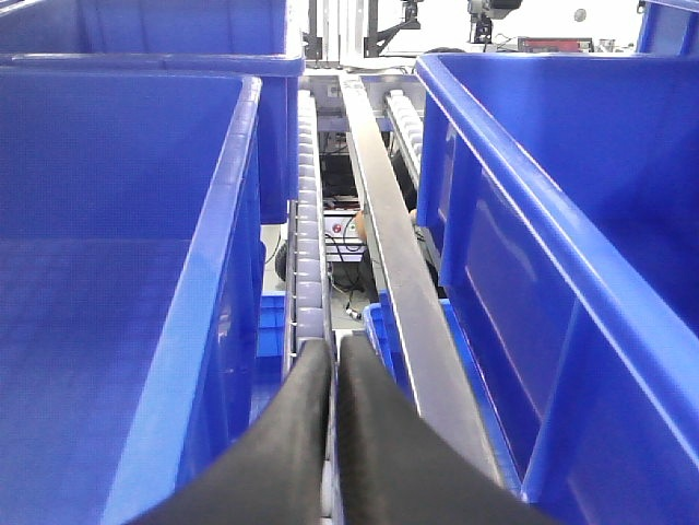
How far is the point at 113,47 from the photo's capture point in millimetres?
857

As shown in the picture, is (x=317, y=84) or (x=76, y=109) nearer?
(x=76, y=109)

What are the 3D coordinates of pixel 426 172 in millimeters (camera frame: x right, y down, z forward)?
(82, -60, 493)

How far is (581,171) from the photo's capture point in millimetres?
534

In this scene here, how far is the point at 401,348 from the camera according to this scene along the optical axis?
318 mm

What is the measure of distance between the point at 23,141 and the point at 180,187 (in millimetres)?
130

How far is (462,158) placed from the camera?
0.381m

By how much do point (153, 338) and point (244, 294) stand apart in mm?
116

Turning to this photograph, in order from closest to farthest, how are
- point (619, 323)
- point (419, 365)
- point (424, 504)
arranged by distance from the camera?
point (424, 504)
point (619, 323)
point (419, 365)

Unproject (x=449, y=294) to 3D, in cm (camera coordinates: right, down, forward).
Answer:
(9.4, 4.8, 45.4)

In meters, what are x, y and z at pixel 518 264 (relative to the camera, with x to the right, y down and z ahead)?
(0.103, 0.015, 0.307)

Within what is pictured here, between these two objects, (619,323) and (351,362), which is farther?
(619,323)

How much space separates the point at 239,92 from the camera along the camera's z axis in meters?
0.441

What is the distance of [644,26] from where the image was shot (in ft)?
2.853

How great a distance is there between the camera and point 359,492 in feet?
0.264

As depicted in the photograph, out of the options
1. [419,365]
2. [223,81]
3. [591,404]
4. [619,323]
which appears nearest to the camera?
[619,323]

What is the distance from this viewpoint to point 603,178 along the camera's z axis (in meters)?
0.540

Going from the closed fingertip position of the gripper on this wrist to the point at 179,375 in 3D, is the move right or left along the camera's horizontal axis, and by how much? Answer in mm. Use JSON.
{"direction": "left", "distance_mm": 48}

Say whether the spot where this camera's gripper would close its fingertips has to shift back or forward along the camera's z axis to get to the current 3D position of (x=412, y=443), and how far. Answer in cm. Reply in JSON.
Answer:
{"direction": "back", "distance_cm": 4.4}

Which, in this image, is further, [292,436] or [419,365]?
[419,365]

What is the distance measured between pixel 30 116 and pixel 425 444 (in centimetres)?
46.6

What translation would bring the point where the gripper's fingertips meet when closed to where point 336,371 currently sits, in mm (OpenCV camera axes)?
(0, -1, -4)

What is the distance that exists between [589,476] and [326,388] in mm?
182

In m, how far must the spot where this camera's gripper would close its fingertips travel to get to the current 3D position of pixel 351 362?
0.019

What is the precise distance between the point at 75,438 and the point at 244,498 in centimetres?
30.7

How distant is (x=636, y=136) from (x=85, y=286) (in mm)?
517

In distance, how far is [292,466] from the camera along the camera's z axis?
0.070m
